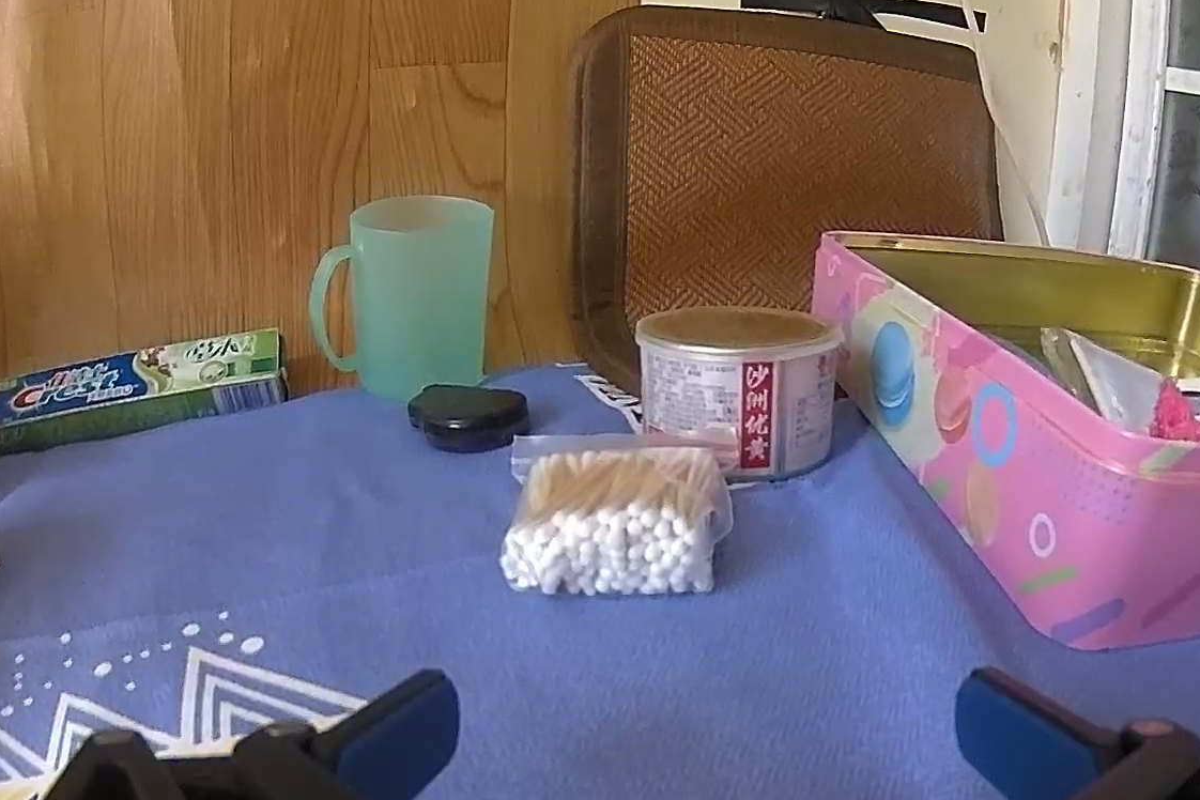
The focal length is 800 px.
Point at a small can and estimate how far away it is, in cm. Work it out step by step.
Position in the image: (739, 390)
Opposite edges: (640, 389), (835, 397)
Apparent size = sqrt((835 - 640)^2 + (397 - 389)^2) = 195 px
Actual size ≈ 7.9 cm
Distance from the camera = focal length * actual size / apparent size = 800 * 7.9 / 195 = 32.4 cm
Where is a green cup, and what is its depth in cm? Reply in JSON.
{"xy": [416, 297], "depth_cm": 38.8}
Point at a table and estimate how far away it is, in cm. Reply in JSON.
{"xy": [785, 613], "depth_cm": 23.7}
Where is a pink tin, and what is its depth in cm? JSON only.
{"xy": [1074, 485], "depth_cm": 21.4}
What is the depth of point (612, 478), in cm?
26.5
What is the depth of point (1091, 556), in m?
0.214
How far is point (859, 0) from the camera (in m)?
0.517
